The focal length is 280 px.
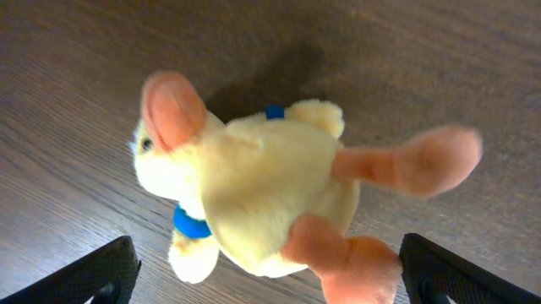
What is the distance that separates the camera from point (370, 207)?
0.530ft

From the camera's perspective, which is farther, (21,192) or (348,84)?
(21,192)

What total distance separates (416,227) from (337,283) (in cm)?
9.3

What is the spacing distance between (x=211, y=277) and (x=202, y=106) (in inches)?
4.49

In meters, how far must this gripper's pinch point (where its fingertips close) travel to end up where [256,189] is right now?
0.023

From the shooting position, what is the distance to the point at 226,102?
0.173 metres

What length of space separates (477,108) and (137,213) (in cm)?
21.8

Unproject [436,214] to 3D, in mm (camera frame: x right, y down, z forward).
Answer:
(94, 35, 156)

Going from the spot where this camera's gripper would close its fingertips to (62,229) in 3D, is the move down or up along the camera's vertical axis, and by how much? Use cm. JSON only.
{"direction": "down", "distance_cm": 2.1}

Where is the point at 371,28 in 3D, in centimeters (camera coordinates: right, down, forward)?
(5.8, -7.3, 15.9)

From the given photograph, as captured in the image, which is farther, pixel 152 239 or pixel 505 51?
pixel 152 239

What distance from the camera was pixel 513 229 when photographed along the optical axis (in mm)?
150

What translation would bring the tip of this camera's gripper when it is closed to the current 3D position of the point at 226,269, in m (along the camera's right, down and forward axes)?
(-0.028, 0.041, 0.081)

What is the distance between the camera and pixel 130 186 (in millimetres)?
185

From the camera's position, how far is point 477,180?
153 millimetres

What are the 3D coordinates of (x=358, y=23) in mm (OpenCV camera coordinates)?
(51, -76, 160)

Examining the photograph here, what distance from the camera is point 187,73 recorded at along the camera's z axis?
0.177 meters

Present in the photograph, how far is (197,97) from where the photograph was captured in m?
0.125

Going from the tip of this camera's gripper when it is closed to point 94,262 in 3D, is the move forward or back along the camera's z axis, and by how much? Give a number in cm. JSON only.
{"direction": "back", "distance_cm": 2.1}

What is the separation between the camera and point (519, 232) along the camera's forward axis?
0.150 metres

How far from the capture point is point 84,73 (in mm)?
189

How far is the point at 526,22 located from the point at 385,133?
9.4 cm

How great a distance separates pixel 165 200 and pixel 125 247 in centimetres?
9.5

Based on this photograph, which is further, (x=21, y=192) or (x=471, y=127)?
(x=21, y=192)
